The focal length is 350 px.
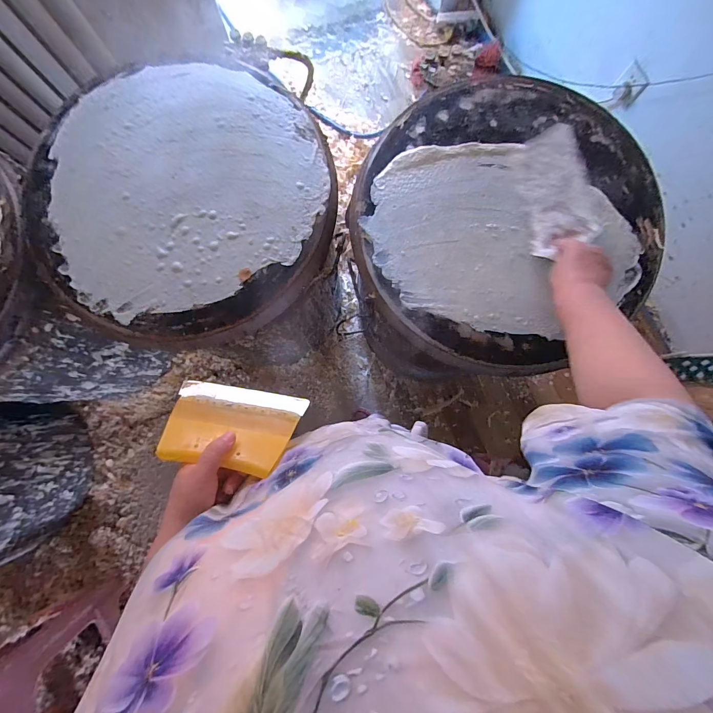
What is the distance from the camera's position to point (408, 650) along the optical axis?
0.15 metres

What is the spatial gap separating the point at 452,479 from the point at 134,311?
0.64 meters

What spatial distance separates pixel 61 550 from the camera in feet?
4.09

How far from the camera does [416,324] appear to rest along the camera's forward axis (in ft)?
2.11

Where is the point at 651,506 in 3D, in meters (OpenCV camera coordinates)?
(0.155, 0.079, 0.183)

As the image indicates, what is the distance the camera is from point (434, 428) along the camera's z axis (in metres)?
1.32

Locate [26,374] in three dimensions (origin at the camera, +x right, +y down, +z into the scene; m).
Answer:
(-0.786, 0.043, 0.826)

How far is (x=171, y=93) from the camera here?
670 mm

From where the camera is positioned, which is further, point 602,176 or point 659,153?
point 659,153

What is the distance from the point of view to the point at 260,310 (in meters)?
0.64

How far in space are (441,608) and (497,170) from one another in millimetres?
711

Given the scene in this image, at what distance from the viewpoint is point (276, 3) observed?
4.625 ft

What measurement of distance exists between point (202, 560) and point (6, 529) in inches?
47.98

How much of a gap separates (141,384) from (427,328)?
1158mm

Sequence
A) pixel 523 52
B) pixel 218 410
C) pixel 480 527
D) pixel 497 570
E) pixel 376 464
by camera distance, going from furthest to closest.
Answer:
pixel 523 52 → pixel 218 410 → pixel 376 464 → pixel 480 527 → pixel 497 570

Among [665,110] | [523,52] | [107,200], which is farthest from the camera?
[523,52]

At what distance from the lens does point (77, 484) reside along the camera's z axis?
4.040 feet

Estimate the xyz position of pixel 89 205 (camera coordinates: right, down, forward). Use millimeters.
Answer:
(-493, -280, 641)

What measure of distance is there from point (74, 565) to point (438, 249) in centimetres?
163.6

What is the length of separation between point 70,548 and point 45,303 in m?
1.02

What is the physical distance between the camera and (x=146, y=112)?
66.7cm

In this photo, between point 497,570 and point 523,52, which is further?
point 523,52

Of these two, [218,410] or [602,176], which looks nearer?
[218,410]
